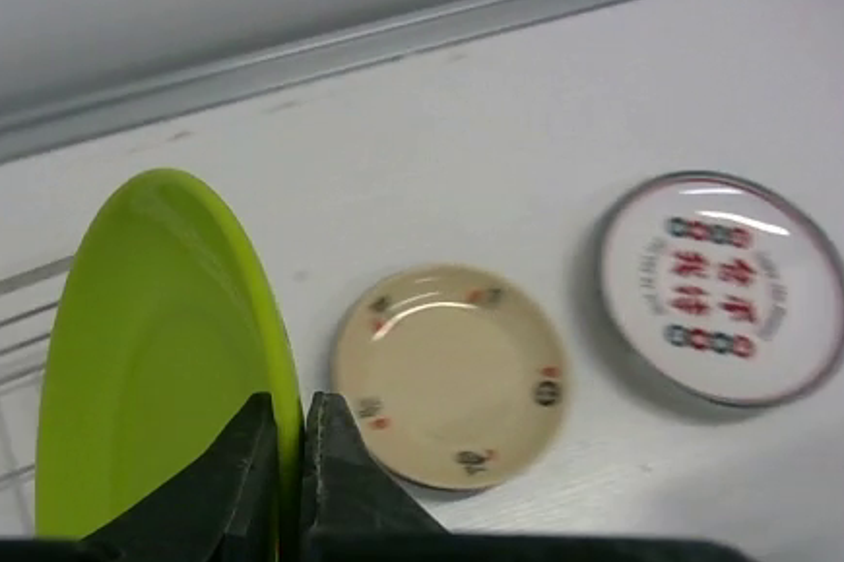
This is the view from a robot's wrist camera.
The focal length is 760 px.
Operator: Drag the green plate @ 169,336 horizontally toward the nearest side edge of the frame. Which of its sides is at the front, left or right?
Robot: left
Operator: Suppose a half-photo thumbnail must include the white plate @ 722,283. Which half, right or left, should it show?
Robot: right
Operator: Which way does the white plate @ 722,283 travel if it's shoved outward, away from the photo's middle, left or right?
Robot: right
